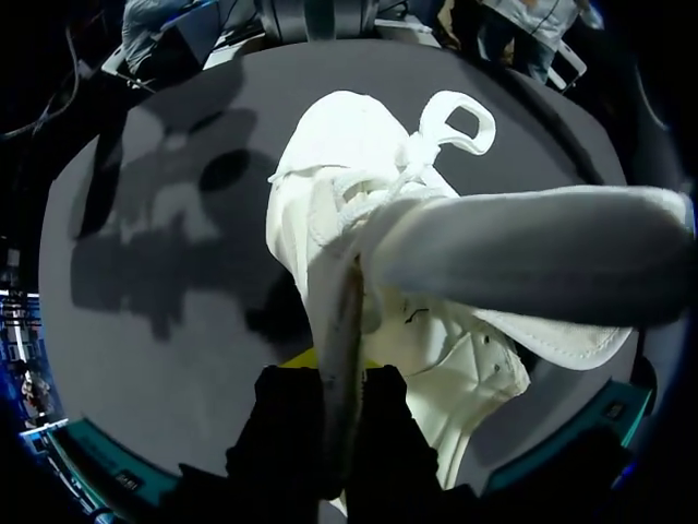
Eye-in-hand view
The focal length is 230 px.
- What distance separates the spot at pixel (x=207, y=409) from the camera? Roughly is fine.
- Close to 0.17 m.
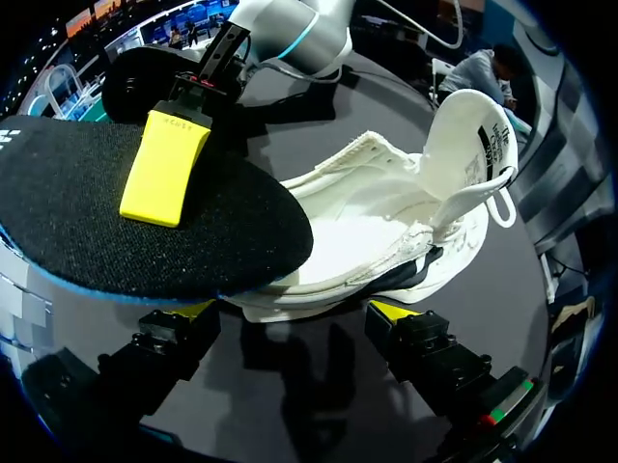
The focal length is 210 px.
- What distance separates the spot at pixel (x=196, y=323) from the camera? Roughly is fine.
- Close to 0.07 m.
